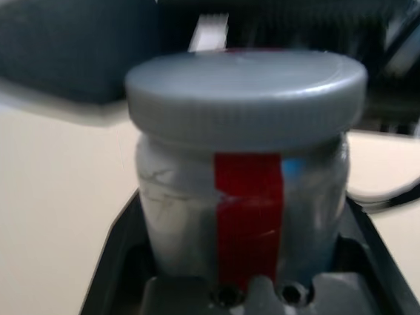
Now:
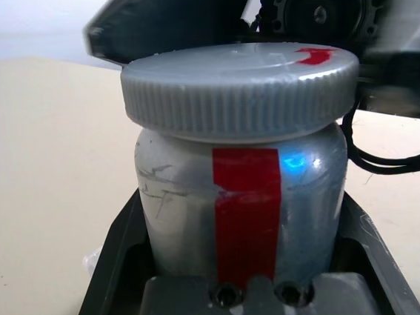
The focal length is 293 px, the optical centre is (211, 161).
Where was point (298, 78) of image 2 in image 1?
moved
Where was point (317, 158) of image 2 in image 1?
moved
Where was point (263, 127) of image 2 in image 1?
moved
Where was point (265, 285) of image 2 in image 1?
on the gripper
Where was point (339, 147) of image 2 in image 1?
on the gripper
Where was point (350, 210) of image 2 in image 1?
on the gripper
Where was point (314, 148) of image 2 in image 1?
moved
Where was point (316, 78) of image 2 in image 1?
moved
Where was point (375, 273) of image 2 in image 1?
on the gripper
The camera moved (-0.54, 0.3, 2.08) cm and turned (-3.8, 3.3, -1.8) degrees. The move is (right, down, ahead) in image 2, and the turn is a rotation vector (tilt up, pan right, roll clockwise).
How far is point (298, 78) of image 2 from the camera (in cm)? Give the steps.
Same point in image 1: it moved, so can't triangulate
Estimated depth ≈ 5.9 cm
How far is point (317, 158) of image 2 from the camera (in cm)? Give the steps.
Same point in image 1: it moved, so can't triangulate
Estimated depth ≈ 6.7 cm
